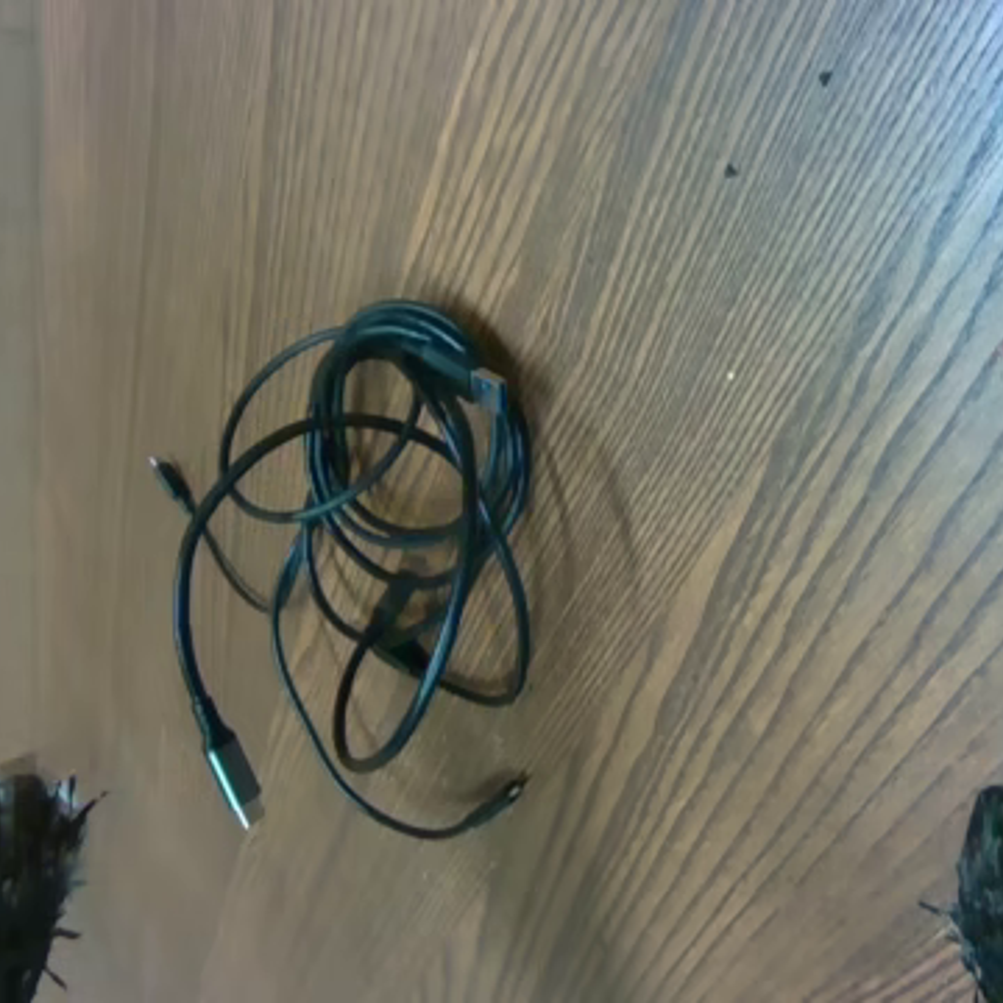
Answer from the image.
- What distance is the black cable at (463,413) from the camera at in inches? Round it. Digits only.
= 13
